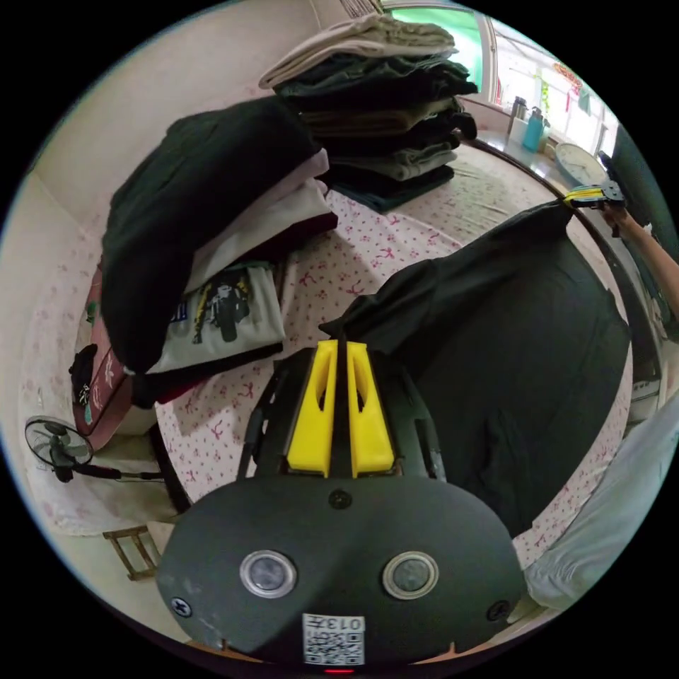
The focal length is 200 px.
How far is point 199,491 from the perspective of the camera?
24.0cm

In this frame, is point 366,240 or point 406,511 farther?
point 366,240

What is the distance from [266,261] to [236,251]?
92 mm

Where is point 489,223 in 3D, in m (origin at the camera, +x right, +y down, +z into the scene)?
(0.304, -0.250, 0.299)

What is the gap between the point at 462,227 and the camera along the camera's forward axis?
0.305 meters

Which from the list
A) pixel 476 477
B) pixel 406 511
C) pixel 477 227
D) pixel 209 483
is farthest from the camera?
pixel 477 227

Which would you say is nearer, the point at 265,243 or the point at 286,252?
the point at 265,243

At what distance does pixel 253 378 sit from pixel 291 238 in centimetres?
22.4

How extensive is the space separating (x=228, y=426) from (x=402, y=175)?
53.6 cm

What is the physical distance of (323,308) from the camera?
0.300 m

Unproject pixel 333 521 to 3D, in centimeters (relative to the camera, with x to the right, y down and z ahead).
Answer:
(-0.2, 4.7, 4.0)

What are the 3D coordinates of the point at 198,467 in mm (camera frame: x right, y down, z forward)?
(-253, 216, 254)

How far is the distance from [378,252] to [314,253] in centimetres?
11.5

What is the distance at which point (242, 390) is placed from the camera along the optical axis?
0.924 ft

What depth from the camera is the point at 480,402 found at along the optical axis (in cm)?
21.3

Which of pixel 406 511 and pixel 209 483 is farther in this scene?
pixel 209 483

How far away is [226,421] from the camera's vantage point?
271mm

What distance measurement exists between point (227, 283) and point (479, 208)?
20.25 inches

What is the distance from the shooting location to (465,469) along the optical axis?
189 mm

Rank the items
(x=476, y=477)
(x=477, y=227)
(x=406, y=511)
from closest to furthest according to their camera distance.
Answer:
(x=406, y=511) < (x=476, y=477) < (x=477, y=227)

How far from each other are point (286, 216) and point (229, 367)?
0.688 ft

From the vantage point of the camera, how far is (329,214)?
0.275 m

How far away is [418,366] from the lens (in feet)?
0.850
